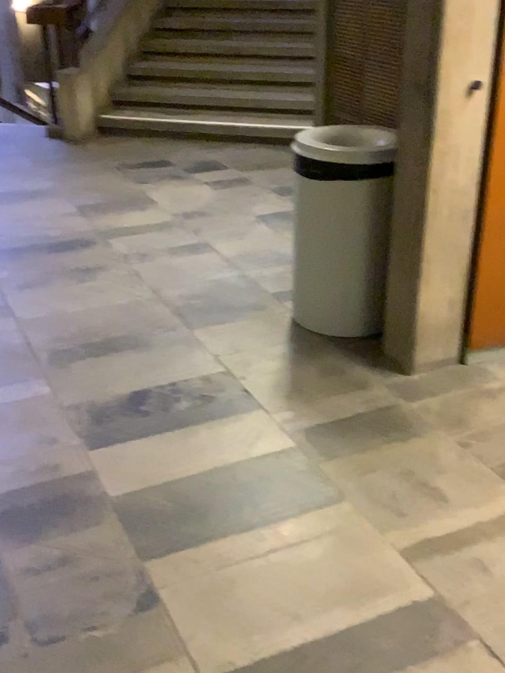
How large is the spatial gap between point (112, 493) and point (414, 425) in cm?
98

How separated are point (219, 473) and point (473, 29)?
5.01 ft

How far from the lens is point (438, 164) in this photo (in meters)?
2.67

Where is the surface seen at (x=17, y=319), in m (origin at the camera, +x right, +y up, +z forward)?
(-0.96, 0.07, 3.47)

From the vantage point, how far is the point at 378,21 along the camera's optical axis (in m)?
3.43

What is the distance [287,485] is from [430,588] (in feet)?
1.78

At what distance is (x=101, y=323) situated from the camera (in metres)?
3.42

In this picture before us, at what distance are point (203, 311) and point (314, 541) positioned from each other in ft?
4.99

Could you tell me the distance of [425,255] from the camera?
2.80 meters

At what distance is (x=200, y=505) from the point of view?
2.33 m

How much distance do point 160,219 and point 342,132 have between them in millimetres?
1539

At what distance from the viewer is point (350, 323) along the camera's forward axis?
323 centimetres

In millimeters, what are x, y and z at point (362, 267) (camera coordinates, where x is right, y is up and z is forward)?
(412, 257, 3128)

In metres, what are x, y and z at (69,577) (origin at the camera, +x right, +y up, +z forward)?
(-0.45, -0.59, 2.06)

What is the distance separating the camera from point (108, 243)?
429 cm

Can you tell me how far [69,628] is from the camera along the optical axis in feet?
6.26

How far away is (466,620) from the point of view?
192 cm

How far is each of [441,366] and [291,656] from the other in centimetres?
144
